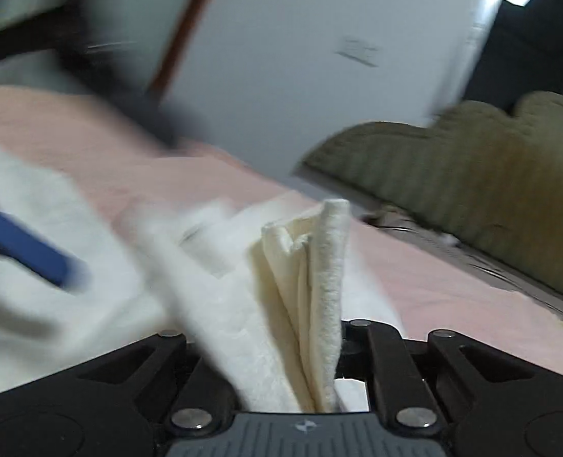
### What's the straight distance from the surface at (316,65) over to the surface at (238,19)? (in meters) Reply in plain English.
A straight line from the surface at (316,65) to the surface at (238,19) would be 0.433 m long.

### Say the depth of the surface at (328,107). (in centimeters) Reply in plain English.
The depth of the surface at (328,107) is 145.6 cm.

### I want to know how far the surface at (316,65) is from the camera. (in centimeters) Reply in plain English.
From where the picture was taken, the surface at (316,65) is about 144.7 cm away.

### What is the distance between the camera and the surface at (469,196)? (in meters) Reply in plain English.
Seen from the camera, the surface at (469,196) lies at a depth of 1.281 m.

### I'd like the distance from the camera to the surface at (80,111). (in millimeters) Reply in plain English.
The camera is separated from the surface at (80,111) by 636 mm.

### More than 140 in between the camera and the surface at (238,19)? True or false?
False

